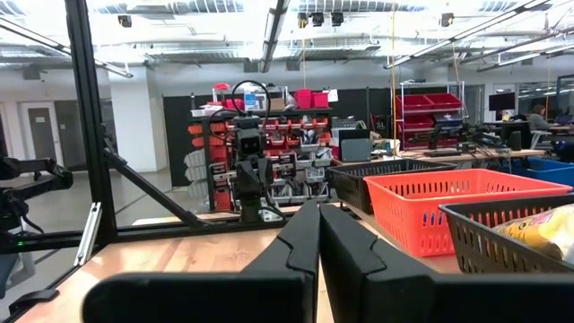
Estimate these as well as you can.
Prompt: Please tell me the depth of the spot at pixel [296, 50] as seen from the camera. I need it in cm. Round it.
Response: about 439 centimetres

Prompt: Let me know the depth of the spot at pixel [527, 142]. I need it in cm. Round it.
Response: about 259 centimetres

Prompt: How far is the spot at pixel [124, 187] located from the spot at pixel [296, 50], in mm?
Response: about 3071 millimetres

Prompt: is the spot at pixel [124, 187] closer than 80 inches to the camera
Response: nope

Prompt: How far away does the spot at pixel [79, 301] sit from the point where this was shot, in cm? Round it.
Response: about 47 centimetres

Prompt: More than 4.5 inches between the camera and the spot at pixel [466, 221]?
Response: yep

